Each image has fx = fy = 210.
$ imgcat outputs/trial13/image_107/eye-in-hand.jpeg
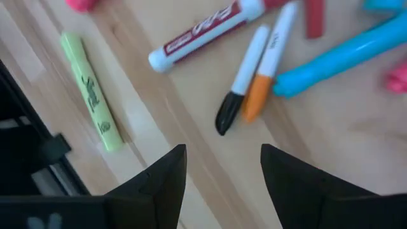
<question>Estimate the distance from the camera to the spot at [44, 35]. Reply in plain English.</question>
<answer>I'd estimate 21.5 cm.</answer>
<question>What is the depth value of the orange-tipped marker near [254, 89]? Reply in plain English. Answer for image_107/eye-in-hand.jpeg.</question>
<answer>I'd estimate 15.2 cm.</answer>
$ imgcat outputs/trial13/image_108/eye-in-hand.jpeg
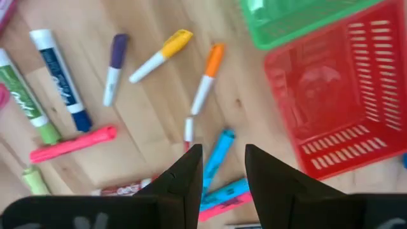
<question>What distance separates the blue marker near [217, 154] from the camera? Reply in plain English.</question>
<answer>26.3 cm or so.</answer>
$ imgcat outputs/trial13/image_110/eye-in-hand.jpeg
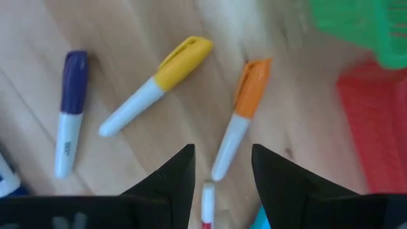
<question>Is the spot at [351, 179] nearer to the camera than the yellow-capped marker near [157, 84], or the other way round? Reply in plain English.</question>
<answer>It looks like the yellow-capped marker near [157, 84] is nearer.</answer>
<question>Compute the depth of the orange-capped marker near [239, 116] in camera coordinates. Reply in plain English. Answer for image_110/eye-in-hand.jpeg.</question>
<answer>The orange-capped marker near [239, 116] sits about 12.8 cm away.</answer>
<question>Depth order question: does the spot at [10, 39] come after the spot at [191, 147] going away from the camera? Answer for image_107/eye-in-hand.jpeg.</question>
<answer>Yes</answer>
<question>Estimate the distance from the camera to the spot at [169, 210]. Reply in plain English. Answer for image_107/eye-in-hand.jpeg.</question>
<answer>Looks like 7.2 cm.</answer>
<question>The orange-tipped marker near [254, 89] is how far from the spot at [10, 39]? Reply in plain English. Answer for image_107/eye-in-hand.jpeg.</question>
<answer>About 27.6 cm apart.</answer>
